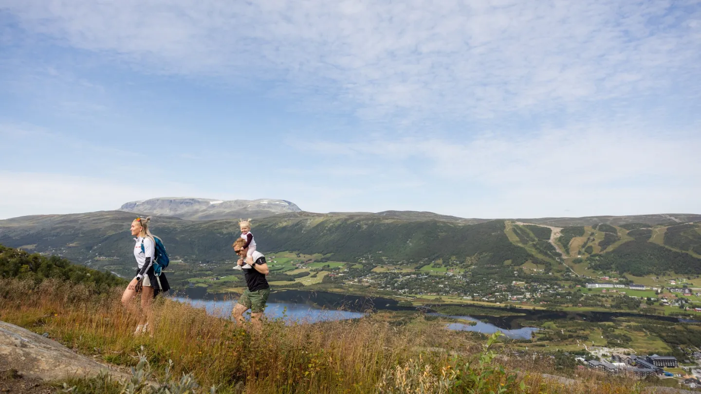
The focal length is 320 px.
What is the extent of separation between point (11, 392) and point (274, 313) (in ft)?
11.0

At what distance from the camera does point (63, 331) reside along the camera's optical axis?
223 inches

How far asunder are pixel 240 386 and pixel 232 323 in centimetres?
191

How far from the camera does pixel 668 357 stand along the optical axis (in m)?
37.7

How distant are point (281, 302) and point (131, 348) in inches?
2231

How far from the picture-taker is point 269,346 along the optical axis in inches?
180

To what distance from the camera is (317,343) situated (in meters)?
5.30

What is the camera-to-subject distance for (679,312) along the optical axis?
73.4m

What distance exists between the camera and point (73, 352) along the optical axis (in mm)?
4023

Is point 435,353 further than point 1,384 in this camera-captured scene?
Yes

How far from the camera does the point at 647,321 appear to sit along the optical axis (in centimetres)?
6397

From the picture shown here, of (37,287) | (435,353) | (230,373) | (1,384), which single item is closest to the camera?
(1,384)

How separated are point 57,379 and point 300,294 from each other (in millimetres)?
79579

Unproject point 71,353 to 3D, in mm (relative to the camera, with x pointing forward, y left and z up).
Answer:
(3771, 3322, -1865)

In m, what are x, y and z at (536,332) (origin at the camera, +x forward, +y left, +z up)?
(50.47, -29.70, -21.62)

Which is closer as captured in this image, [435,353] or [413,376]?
[413,376]

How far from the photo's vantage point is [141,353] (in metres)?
4.50

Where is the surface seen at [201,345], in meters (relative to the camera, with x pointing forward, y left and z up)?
(4.95, 2.34, -2.33)

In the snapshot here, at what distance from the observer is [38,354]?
3.19 meters

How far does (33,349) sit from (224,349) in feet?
6.81

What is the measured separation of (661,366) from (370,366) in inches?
1757

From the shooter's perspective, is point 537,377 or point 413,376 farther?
point 537,377

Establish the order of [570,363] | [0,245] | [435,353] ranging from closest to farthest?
[435,353] → [0,245] → [570,363]
